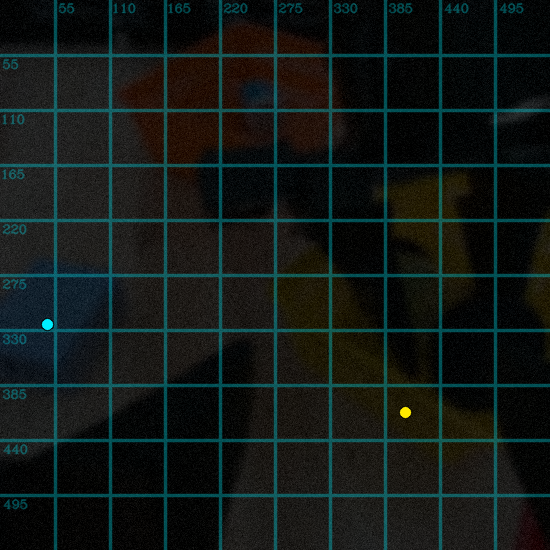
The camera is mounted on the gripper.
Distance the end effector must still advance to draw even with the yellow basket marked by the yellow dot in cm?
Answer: 7.9 centimetres.
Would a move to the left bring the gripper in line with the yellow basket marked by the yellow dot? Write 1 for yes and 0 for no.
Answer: 0
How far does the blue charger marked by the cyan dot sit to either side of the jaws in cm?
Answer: 13.6 centimetres left.
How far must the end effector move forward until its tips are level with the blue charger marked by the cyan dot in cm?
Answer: 10.5 centimetres.
